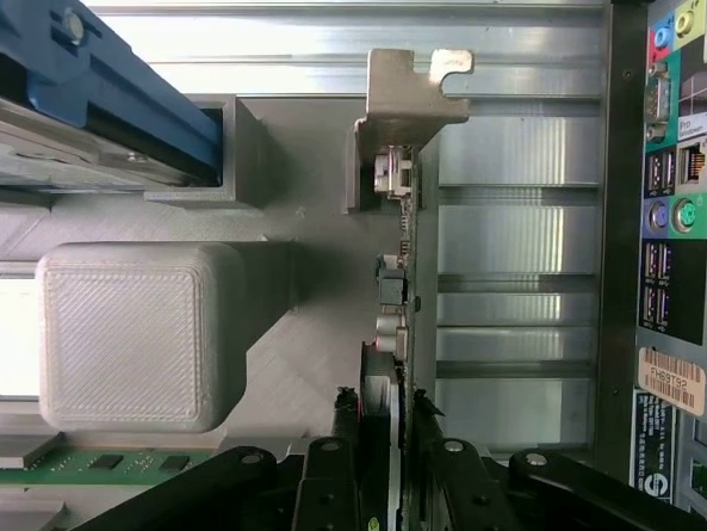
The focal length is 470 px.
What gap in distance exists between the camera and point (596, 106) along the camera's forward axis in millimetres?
207

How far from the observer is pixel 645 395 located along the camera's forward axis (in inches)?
7.73

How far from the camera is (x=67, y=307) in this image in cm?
6.8

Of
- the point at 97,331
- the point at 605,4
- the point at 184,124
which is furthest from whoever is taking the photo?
the point at 605,4

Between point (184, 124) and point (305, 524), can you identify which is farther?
point (184, 124)

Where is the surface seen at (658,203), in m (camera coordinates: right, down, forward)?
(0.121, -0.025, 0.182)

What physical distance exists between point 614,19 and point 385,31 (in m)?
0.094

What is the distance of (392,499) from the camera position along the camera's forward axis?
0.128 metres

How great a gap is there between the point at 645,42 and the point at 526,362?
144 mm

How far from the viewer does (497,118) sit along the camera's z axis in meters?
0.208

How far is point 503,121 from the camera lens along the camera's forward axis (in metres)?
0.208

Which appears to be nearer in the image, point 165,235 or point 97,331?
point 97,331

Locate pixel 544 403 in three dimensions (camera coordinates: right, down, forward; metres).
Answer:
(0.088, 0.064, 0.215)

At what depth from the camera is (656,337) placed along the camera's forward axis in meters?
0.183

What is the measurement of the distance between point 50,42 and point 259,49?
14.3cm

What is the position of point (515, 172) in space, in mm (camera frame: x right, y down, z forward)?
(73, -42, 209)

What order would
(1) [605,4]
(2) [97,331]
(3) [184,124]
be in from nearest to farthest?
(2) [97,331] → (3) [184,124] → (1) [605,4]

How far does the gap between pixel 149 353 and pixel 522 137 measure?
0.189 m

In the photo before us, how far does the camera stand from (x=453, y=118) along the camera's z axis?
110 millimetres

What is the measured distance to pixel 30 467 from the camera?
0.632 feet

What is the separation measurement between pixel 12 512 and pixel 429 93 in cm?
25.0

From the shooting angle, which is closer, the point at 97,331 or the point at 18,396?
the point at 97,331

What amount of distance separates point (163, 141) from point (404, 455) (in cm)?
10.9
